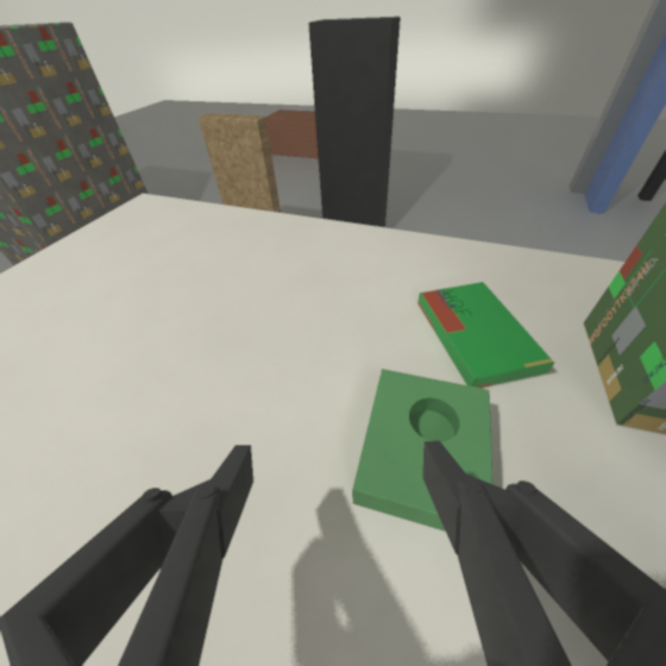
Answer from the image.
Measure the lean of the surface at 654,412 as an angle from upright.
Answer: Around 0 deg
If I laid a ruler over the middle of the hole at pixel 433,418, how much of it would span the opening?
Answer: Around 1.0 in
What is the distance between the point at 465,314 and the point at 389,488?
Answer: Around 5.4 in
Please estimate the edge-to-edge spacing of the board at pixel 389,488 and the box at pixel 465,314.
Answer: Around 0.4 in
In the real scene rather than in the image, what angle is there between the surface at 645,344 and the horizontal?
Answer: Around 90 deg
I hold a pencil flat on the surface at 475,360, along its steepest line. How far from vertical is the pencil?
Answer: Around 90 deg
